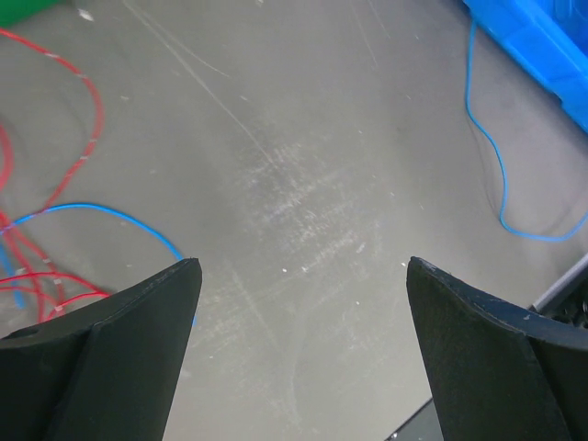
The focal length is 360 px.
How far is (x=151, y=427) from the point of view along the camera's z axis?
103 mm

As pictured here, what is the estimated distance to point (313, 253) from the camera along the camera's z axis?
0.933 feet

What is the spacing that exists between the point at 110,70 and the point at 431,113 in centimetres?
25.4

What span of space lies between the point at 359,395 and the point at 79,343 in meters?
0.288

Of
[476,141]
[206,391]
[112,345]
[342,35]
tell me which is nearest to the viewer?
[112,345]

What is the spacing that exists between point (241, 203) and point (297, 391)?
0.158m

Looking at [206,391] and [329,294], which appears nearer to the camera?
[206,391]

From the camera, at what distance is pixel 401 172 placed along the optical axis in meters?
0.310

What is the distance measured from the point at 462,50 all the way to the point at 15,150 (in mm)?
357

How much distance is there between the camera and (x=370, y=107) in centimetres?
29.4

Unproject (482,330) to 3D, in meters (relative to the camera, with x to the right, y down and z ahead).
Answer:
(0.044, 0.026, 0.085)

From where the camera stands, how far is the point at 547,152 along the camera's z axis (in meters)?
0.378

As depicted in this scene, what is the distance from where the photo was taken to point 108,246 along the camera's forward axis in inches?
9.05

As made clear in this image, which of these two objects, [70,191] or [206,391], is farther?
[206,391]

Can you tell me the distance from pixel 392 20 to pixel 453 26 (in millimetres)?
66

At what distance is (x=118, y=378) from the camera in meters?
0.085

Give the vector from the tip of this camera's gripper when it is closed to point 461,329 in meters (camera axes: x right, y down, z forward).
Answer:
(0.043, 0.010, -0.053)

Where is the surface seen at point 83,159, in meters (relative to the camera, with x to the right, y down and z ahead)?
(-0.134, -0.038, 0.221)

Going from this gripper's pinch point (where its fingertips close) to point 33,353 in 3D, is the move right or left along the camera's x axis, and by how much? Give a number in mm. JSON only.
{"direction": "left", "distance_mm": 45}

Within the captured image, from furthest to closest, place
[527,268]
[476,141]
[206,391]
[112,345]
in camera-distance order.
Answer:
1. [527,268]
2. [476,141]
3. [206,391]
4. [112,345]

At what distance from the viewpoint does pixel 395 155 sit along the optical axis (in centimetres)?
30.7

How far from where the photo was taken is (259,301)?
0.888 feet

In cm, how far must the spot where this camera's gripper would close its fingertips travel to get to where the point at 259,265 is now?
12.4

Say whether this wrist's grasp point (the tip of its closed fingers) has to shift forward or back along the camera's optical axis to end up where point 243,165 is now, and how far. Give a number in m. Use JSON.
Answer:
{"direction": "forward", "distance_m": 0.110}

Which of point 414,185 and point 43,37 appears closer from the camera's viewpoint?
point 43,37

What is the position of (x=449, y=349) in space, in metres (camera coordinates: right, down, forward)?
(0.044, 0.038, 0.104)

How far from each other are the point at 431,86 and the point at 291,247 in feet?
0.622
